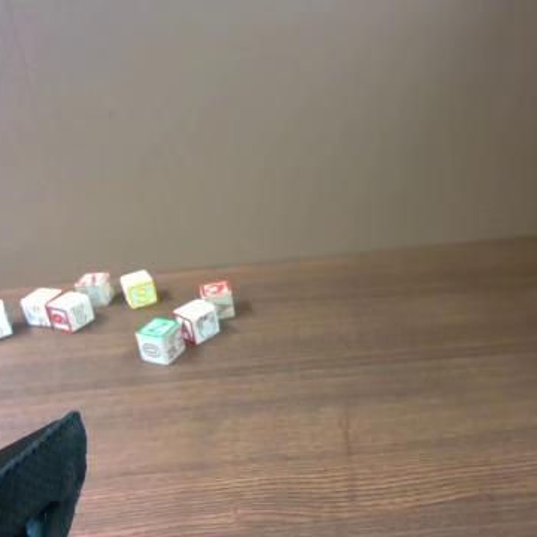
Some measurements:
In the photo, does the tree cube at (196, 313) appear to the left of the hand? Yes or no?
Yes.
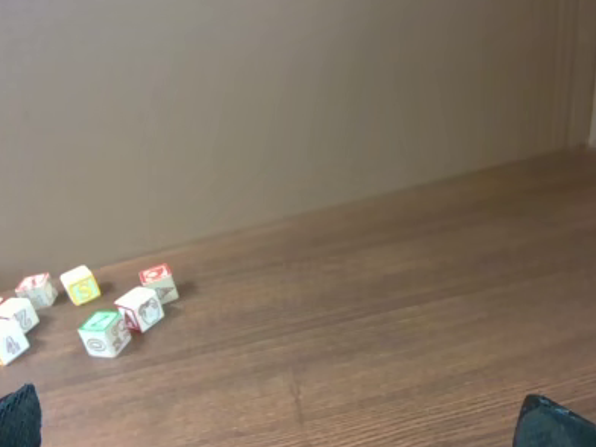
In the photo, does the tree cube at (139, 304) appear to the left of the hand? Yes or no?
Yes.
